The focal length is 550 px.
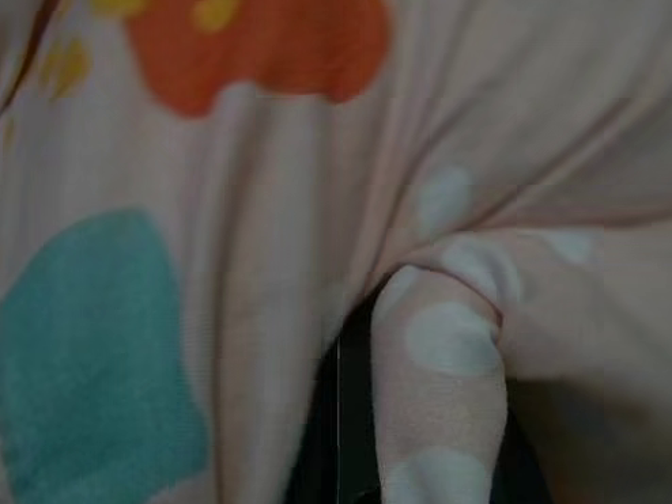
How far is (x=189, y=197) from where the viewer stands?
0.242 feet

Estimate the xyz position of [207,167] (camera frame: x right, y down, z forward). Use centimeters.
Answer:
(-1.7, -1.1, 7.5)

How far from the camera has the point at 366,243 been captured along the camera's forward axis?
84mm

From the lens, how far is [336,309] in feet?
0.256

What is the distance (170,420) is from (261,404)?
11 mm

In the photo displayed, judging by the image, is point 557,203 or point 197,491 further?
point 557,203

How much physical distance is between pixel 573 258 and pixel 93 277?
0.069 metres

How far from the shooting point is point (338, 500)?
65 mm

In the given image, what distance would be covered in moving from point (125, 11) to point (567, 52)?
73 mm

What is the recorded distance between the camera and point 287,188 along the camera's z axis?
7.8 centimetres

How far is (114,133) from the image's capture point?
7.7 centimetres

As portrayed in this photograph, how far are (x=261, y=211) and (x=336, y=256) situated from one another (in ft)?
0.042

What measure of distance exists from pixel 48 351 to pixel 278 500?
1.34 inches

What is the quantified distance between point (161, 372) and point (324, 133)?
0.040m

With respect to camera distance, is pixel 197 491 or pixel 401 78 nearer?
pixel 197 491

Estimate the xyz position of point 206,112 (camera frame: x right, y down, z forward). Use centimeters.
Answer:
(-1.8, -2.0, 7.7)

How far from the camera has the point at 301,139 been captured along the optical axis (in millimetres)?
80

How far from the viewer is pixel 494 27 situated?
0.304 feet

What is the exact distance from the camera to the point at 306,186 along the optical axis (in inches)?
3.11

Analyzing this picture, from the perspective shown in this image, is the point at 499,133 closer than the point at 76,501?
No

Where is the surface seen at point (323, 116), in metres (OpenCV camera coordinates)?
(-0.002, -0.020, 0.082)
